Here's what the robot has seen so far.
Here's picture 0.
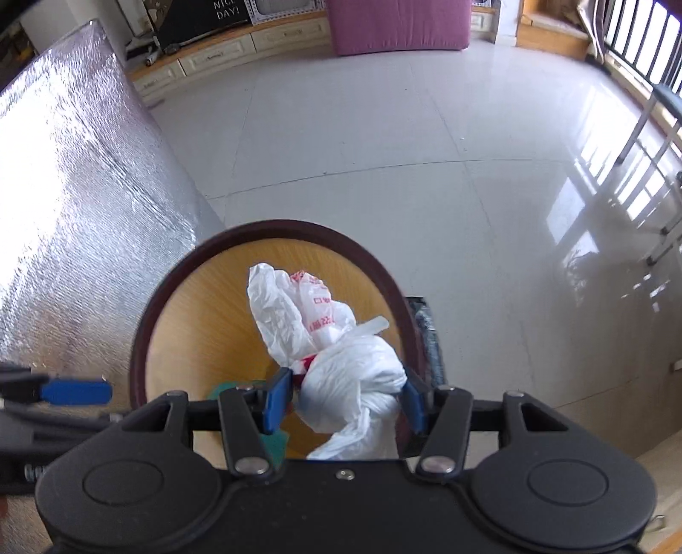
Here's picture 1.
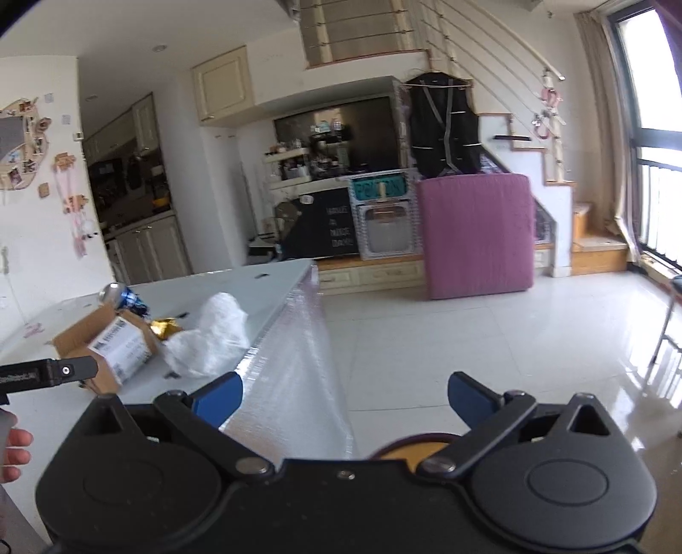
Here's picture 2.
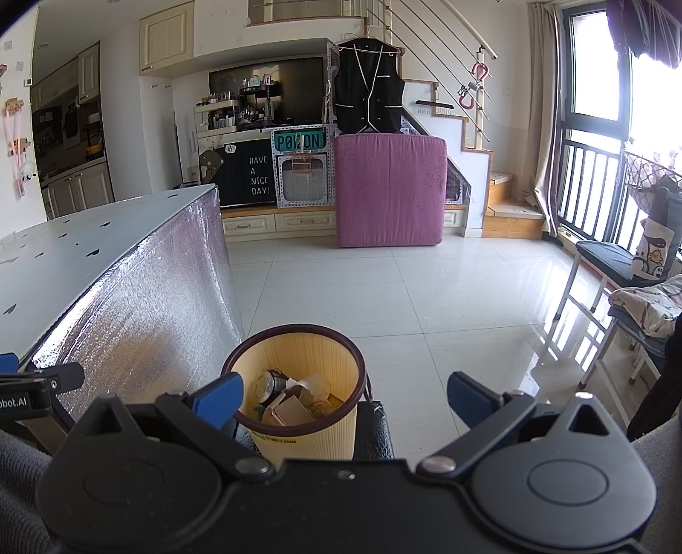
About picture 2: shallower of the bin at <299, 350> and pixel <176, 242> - pixel <176, 242>
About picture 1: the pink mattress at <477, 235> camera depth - 71.1 inches
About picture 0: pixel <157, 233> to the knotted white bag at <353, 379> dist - 16.0 inches
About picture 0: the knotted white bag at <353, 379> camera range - 4.6 inches
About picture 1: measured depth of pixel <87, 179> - 44.6 inches
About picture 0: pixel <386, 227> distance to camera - 34.6 inches
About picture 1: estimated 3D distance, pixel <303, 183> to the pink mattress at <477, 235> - 48.8 inches
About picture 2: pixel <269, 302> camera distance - 64.4 inches
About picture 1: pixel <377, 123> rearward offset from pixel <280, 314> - 68.0 inches
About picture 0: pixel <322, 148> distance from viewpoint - 40.9 inches
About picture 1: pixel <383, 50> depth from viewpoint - 64.7 inches
